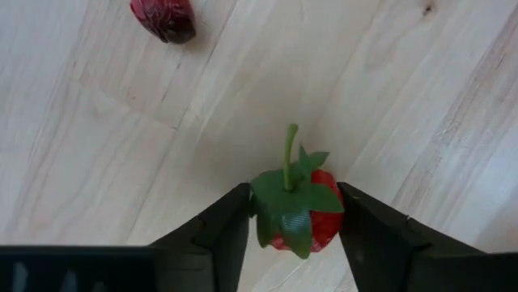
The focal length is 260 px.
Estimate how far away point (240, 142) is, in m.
0.11
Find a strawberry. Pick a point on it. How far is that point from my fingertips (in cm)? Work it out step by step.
Where the fingertips would meet: at (285, 195), depth ≈ 11.0 cm
Strawberry: at (164, 15), depth ≈ 8.4 cm
Forward = object depth − fingertip depth = 8.4 − 11.0 = -2.6 cm
Right of the fingertips ≈ -4.1 cm
Down from the fingertips ≈ -6.2 cm
Straight-line distance = √(forward² + right² + down²) = √((-2.6)² + (-4.1)² + (-6.2)²) = 7.9 cm
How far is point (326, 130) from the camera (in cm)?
10.9
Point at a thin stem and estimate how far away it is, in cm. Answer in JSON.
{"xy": [294, 128], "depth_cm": 10.7}
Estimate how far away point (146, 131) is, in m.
0.10
